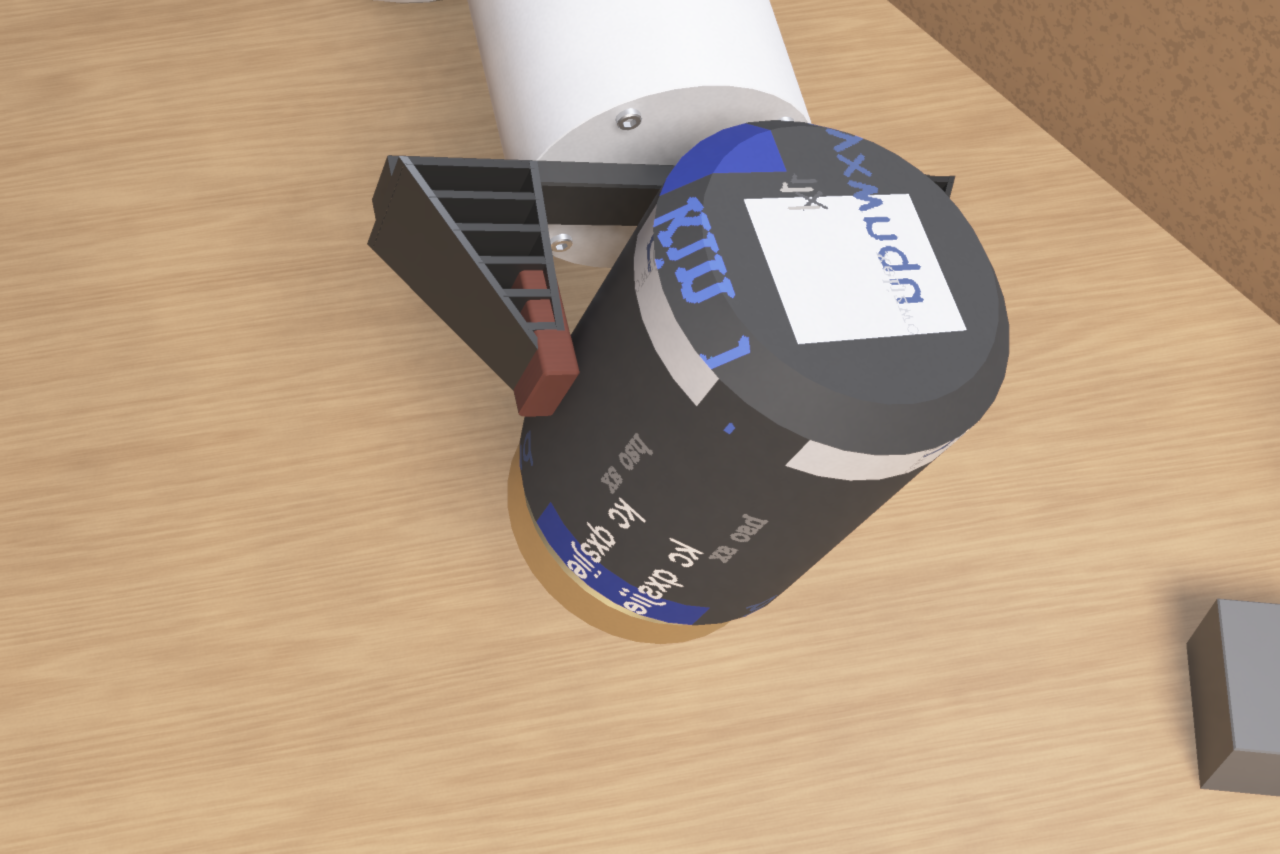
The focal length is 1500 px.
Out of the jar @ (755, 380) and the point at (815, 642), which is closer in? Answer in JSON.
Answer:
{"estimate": "jar @ (755, 380)"}
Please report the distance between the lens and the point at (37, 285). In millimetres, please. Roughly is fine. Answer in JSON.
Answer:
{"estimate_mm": 541}
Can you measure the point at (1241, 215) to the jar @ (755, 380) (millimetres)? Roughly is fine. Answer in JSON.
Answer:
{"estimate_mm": 340}
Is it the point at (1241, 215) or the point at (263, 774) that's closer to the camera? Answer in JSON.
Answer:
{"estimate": "point at (263, 774)"}
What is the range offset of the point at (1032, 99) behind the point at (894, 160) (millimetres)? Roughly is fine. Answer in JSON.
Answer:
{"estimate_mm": 307}
